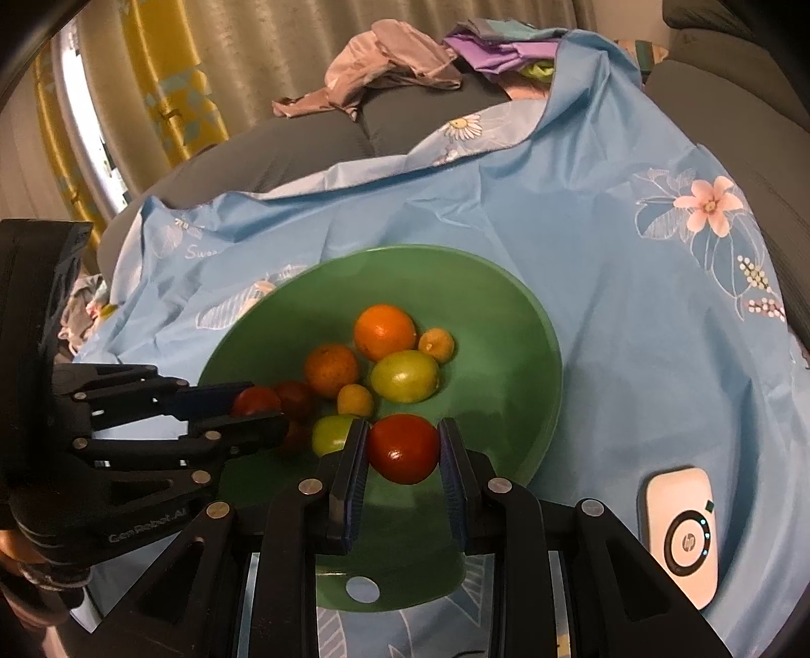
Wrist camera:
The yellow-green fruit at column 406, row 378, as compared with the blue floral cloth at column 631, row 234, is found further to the left in the image.
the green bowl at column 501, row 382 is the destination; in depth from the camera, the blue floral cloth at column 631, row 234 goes closer
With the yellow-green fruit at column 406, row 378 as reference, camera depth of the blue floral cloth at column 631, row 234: farther.
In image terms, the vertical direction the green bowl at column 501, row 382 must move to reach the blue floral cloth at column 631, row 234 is up.
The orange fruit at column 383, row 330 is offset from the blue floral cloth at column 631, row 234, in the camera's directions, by 30.7 centimeters left, 13.3 centimeters down and 8.3 centimeters back.
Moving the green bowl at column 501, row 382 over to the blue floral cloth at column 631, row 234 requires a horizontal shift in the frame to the right.
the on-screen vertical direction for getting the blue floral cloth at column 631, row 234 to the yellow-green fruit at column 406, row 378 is down
